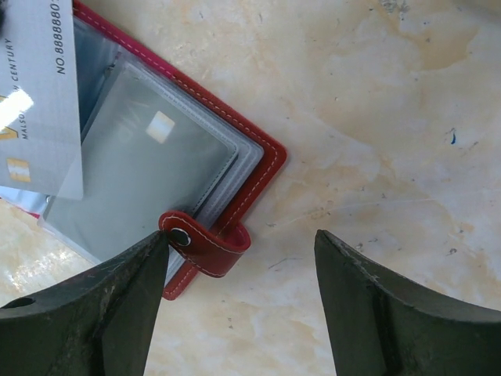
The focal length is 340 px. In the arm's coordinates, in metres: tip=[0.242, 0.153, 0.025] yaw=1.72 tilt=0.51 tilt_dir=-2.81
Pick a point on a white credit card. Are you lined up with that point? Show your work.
White credit card: at (1, 85)
Spot straight below the gripper: (241, 233)
Offset right in the picture ~ -0.085 m
Offset up in the picture ~ 0.063 m
Picture right, in the arm's axes = (cos(yaw), sin(yaw)) = (cos(1.72), sin(1.72)) = (-0.149, 0.989)
Picture up, in the arm's axes = (-sin(yaw), cos(yaw)) = (-0.989, -0.149)
Move = offset right * picture right + offset up * picture up = -0.085 * (-0.149, 0.989) + 0.063 * (-0.989, -0.149) = (-0.050, -0.093) m
New position = tip + move = (0.242, 0.153) + (-0.050, -0.093) = (0.192, 0.060) m
Distance to move = sqrt((-0.050)**2 + (-0.093)**2) = 0.106 m
Lined up (within 0.02 m)? 0.106 >= 0.02, so no
